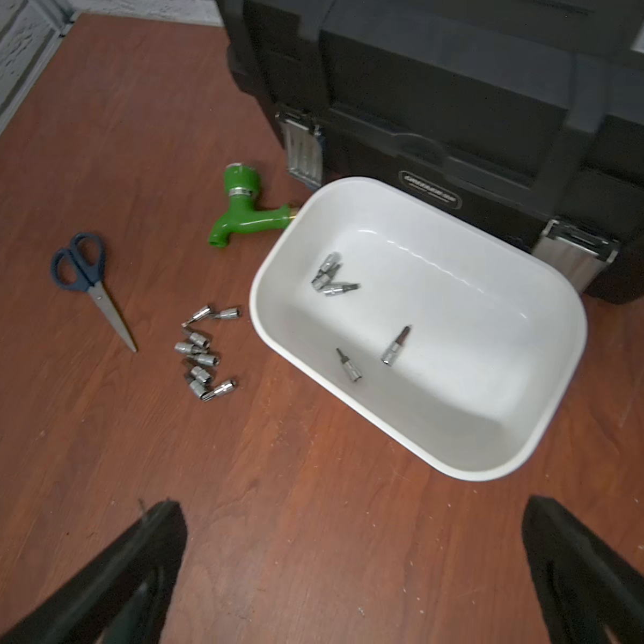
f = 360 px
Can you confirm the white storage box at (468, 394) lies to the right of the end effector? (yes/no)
Yes
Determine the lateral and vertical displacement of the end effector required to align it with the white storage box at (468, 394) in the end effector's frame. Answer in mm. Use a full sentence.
Aligning the claw with the white storage box at (468, 394) in the tool frame takes 94 mm to the right and 109 mm down.
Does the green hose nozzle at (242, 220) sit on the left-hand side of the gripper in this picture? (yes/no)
Yes
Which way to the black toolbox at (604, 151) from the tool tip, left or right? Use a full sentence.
To bring the tool in line with the black toolbox at (604, 151), nudge it right.
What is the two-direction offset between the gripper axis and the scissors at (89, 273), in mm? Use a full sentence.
To center the scissors at (89, 273) on the tool axis, the gripper moves 304 mm to the left and 53 mm down.
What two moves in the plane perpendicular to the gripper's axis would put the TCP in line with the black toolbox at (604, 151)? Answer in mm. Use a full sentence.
In the end effector's frame, pointing the fingers straight at the black toolbox at (604, 151) calls for a shift of 137 mm to the right and 75 mm up.
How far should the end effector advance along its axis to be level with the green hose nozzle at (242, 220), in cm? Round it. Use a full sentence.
The gripper's remaining advance to be level with the green hose nozzle at (242, 220) is 32 cm.
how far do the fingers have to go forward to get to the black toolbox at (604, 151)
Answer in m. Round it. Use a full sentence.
The axial distance from the jaws to the black toolbox at (604, 151) is 0.16 m.
